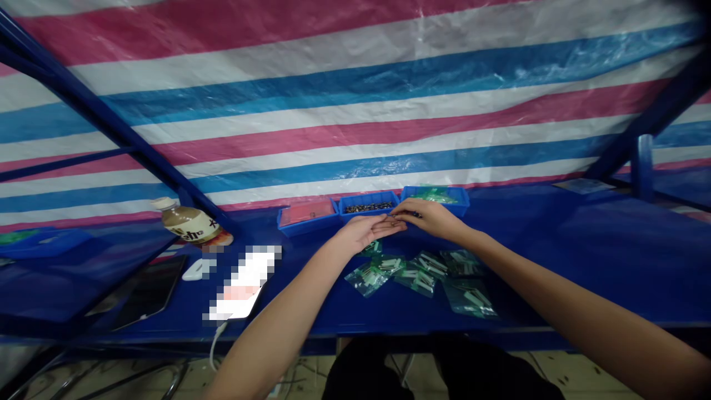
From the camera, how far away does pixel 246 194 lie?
0.565 meters

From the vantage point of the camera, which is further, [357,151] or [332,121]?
[357,151]

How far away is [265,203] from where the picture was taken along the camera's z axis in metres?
0.573

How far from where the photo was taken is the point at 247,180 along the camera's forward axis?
0.539m

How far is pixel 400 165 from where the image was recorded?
53.2cm

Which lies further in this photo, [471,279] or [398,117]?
[398,117]

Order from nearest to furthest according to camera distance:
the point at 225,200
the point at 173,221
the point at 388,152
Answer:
the point at 173,221
the point at 388,152
the point at 225,200

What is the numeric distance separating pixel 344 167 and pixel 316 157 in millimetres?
91

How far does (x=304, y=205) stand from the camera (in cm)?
45.9

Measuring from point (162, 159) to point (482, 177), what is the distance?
873 mm

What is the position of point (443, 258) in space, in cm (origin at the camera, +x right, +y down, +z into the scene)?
(16.0, 13.6, 31.5)

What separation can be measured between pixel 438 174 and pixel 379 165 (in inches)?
7.28

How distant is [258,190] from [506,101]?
700mm

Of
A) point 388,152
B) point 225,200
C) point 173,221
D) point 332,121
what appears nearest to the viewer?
point 173,221

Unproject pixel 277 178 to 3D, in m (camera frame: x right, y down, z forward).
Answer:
(-0.244, -0.096, 0.552)

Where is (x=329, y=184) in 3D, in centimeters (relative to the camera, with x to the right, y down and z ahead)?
(-8.3, -7.3, 57.2)

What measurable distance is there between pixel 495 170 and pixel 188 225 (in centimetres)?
76.9

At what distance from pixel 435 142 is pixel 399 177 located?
157 millimetres

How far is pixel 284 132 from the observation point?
1.492ft

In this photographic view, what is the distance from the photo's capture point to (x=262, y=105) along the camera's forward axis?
1.334 feet

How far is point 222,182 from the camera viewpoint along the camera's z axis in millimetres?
532

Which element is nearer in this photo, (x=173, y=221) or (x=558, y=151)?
(x=173, y=221)

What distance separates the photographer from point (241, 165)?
49.6 cm
